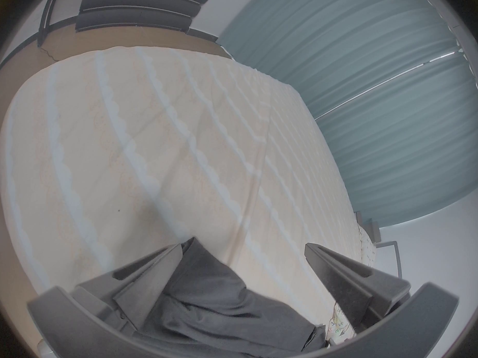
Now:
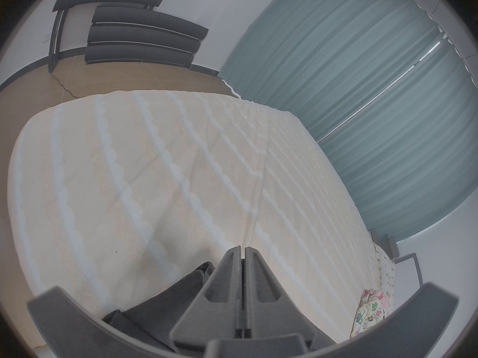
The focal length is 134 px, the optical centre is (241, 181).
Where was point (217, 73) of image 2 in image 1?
[216, 39]
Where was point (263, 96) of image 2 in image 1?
[264, 67]
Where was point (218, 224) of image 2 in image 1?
[224, 183]
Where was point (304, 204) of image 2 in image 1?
[300, 175]
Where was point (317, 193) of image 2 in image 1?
[312, 167]
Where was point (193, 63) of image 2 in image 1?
[191, 27]
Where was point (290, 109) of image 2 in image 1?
[291, 83]
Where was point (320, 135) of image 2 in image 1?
[318, 113]
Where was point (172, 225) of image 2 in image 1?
[179, 181]
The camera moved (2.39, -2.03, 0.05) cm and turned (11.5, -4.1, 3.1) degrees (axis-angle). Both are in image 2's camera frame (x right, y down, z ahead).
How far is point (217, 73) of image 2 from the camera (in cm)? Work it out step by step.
In image 1: (216, 39)
Lens distortion: too large to triangulate
Depth ≈ 160.6 cm
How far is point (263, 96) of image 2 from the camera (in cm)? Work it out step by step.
In image 1: (264, 67)
Lens distortion: too large to triangulate
Depth ≈ 144.7 cm
